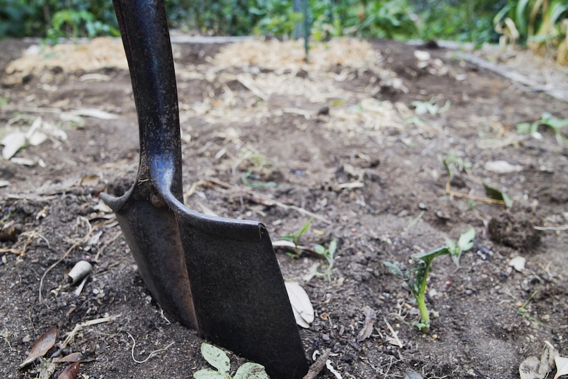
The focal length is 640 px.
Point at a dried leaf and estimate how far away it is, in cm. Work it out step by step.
Position in the image: (94, 113)
Edges: (69, 112), (118, 116)
Span in the image = sqrt((118 - 69)^2 + (116 - 112)^2) = 49 px
Actual span: about 10.1 cm
Depth = focal length * actual span / span in the image = 640 * 10.1 / 49 = 131.9 cm
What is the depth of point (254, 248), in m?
0.580
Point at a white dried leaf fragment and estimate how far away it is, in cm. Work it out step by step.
Position in the image: (300, 304)
Edges: (291, 281), (309, 327)
Span in the image = sqrt((309 - 291)^2 + (327 - 281)^2) = 49 px
Actual span: about 5.5 cm
Depth = focal length * actual span / span in the image = 640 * 5.5 / 49 = 71.8 cm
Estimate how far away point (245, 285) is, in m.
0.607
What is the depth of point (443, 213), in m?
0.947
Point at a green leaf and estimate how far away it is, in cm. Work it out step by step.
Position in the image: (431, 254)
Edges: (412, 257), (449, 250)
Span in the image = sqrt((449 - 412)^2 + (257 - 250)^2) = 38 px
Actual span: about 3.9 cm
Depth = focal length * actual span / span in the image = 640 * 3.9 / 38 = 65.7 cm
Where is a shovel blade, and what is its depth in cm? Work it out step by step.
Position in the image: (156, 252)
Edges: (128, 192), (196, 329)
Span in the image = sqrt((196 - 128)^2 + (329 - 192)^2) = 153 px
Actual span: about 16.2 cm
Depth = focal length * actual span / span in the image = 640 * 16.2 / 153 = 67.8 cm
